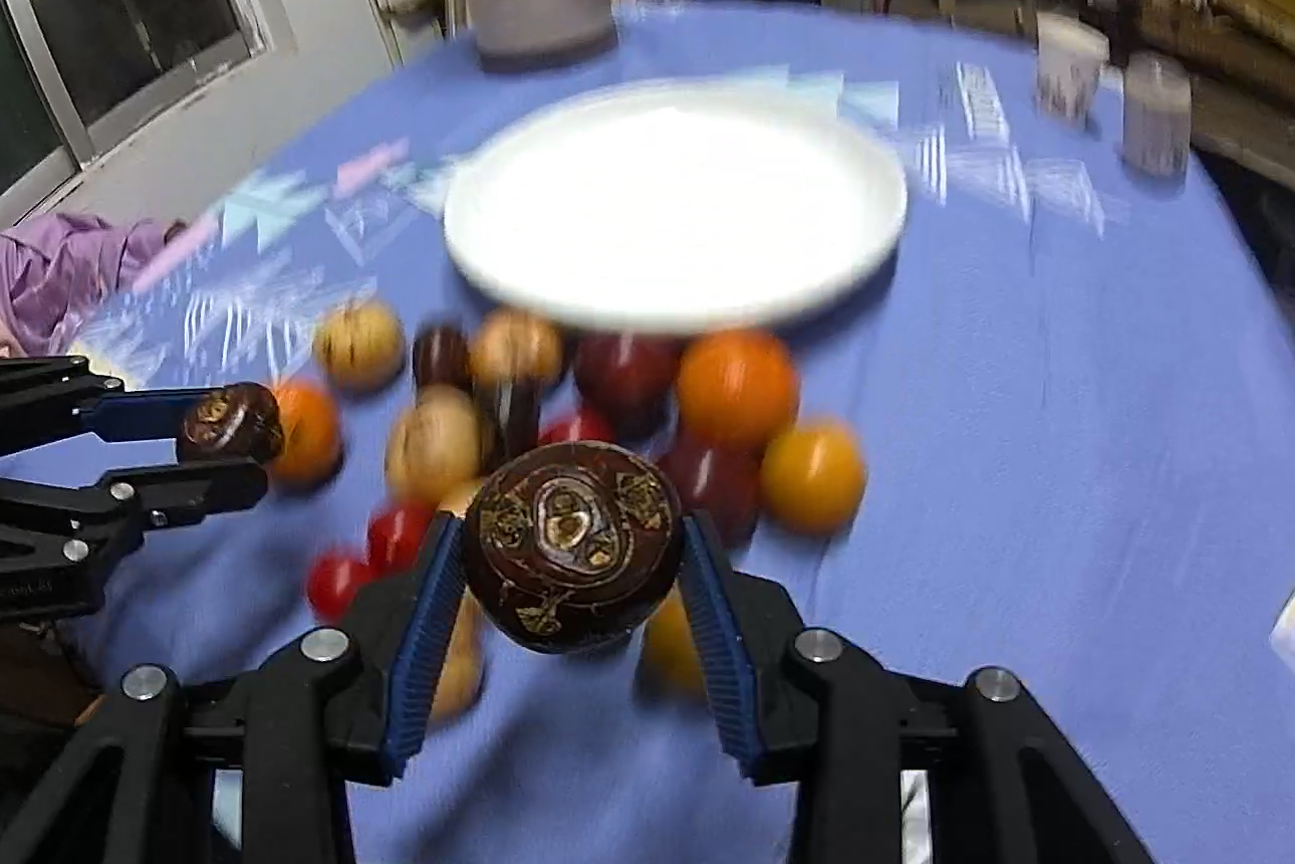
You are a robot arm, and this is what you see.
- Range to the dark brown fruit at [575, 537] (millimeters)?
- The camera is 106 mm from the dark brown fruit at [575, 537].
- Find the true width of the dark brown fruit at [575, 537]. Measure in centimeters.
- It measures about 4.0 cm.
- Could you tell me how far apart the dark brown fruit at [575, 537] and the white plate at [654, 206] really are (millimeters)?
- 280 mm
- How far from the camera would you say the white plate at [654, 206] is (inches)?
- About 13.8 in from the camera.
